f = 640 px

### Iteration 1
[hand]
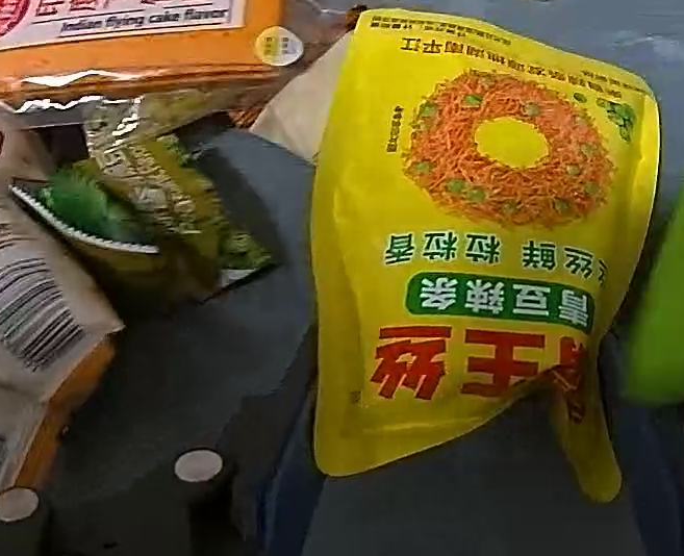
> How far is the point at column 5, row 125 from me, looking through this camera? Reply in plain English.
Roughly 189 millimeters from the viewpoint.
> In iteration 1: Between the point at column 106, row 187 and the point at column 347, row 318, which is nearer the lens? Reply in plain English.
Pretty sure it's the point at column 347, row 318.

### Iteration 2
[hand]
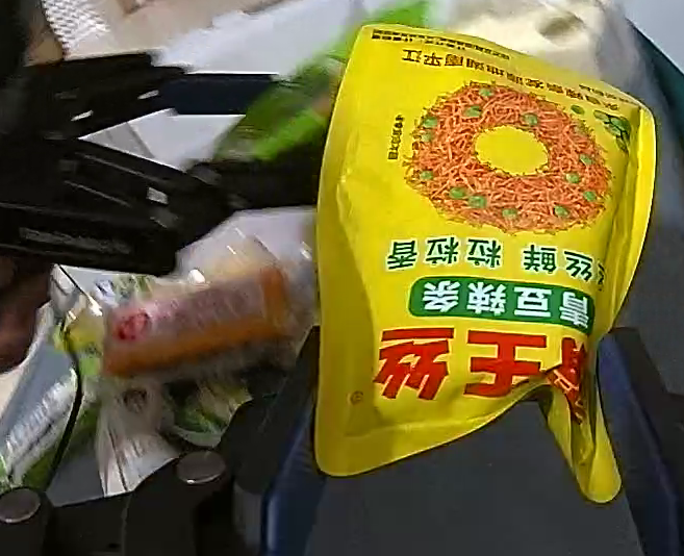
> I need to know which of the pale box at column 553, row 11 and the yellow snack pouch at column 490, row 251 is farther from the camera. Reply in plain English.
The pale box, it's more distant.
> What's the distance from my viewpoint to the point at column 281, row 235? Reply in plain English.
Looks like 460 millimeters.
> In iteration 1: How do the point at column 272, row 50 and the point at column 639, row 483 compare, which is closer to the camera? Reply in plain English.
Closer: the point at column 639, row 483
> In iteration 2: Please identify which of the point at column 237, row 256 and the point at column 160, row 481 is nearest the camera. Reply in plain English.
I'd say the point at column 160, row 481.

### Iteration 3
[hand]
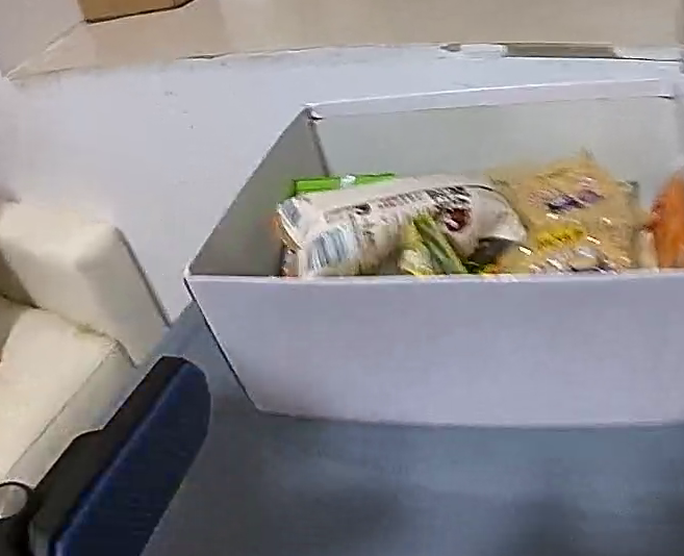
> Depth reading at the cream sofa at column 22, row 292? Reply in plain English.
It's roughly 1064 millimeters from the lens.
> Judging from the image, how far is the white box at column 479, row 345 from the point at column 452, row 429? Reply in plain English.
Around 79 millimeters, point to point.
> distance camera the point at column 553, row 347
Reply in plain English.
Close to 305 millimeters.
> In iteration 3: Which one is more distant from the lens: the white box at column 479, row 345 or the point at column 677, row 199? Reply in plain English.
The point at column 677, row 199 is further.
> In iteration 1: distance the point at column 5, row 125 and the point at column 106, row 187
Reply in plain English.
58 millimeters or so.
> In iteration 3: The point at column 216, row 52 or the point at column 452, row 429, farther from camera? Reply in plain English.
Probably the point at column 216, row 52.
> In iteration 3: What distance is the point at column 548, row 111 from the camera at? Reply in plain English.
About 429 millimeters.
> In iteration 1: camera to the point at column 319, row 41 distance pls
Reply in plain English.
The camera is 185 millimeters from the point at column 319, row 41.
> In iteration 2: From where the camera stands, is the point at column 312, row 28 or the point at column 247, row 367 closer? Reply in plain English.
Pretty sure it's the point at column 247, row 367.
